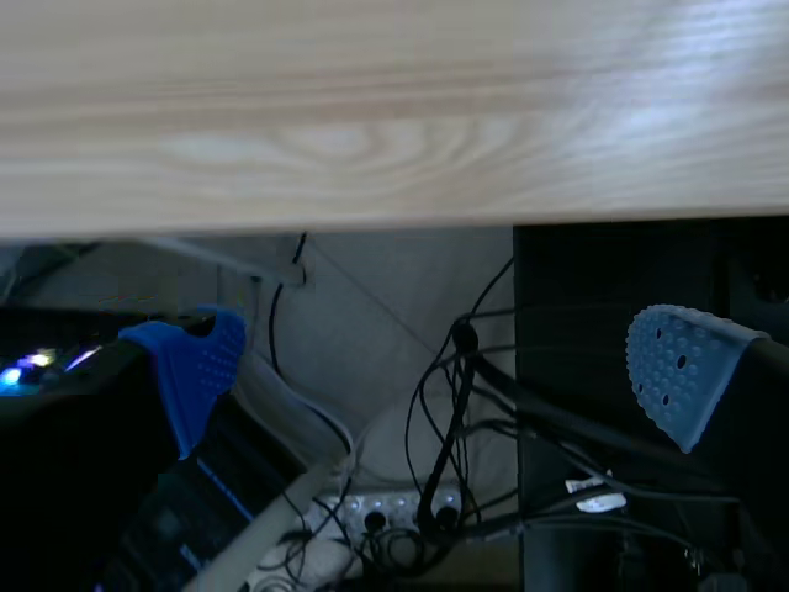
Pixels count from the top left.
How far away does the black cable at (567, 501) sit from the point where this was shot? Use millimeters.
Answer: 363 millimetres
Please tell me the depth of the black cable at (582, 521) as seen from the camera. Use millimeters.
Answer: 364 millimetres
